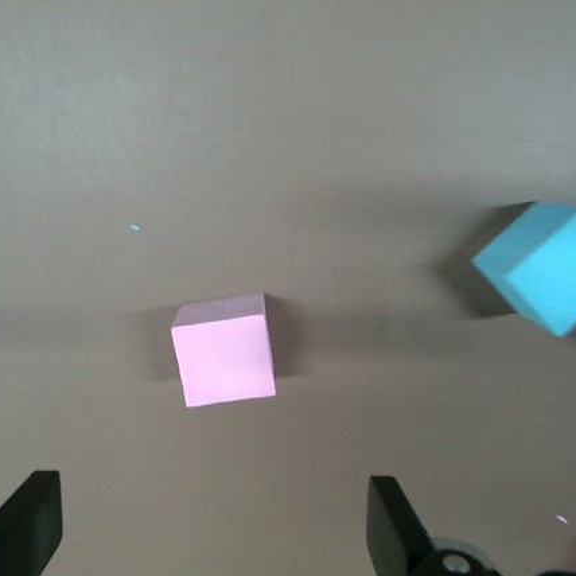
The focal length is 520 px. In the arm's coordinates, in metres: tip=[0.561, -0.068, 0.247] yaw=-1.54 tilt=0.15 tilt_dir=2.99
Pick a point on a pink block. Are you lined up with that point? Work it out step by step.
Pink block: pixel (221, 338)
Going straight down, the gripper lands at: (239, 332)
Offset right in the picture ~ -0.012 m
Offset up in the picture ~ -0.004 m
Picture right, in the arm's axes = (cos(yaw), sin(yaw)) = (cos(-1.54), sin(-1.54)) = (0.031, -1.000)
Picture up, in the arm's axes = (-sin(yaw), cos(yaw)) = (1.000, 0.031)
Move = offset right * picture right + offset up * picture up = -0.012 * (0.031, -1.000) + (-0.004) * (1.000, 0.031) = (-0.004, 0.012) m
New position = tip + move = (0.561, -0.068) + (-0.004, 0.012) = (0.557, -0.056) m
Distance to move = sqrt((-0.004)**2 + 0.012**2) = 0.013 m
Lined up (within 0.02 m)? 0.013 < 0.02, so yes
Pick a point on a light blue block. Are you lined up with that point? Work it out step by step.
Light blue block: pixel (553, 264)
Going straight down, the gripper lands at: (239, 332)
Offset right in the picture ~ 0.201 m
Offset up in the picture ~ 0.043 m
Picture right, in the arm's axes = (cos(yaw), sin(yaw)) = (cos(-1.54), sin(-1.54)) = (0.031, -1.000)
Picture up, in the arm's axes = (-sin(yaw), cos(yaw)) = (1.000, 0.031)
Move = offset right * picture right + offset up * picture up = 0.201 * (0.031, -1.000) + 0.043 * (1.000, 0.031) = (0.049, -0.200) m
New position = tip + move = (0.561, -0.068) + (0.049, -0.200) = (0.610, -0.268) m
Distance to move = sqrt(0.049**2 + (-0.200)**2) = 0.206 m
Lined up (within 0.02 m)? 0.206 >= 0.02, so no
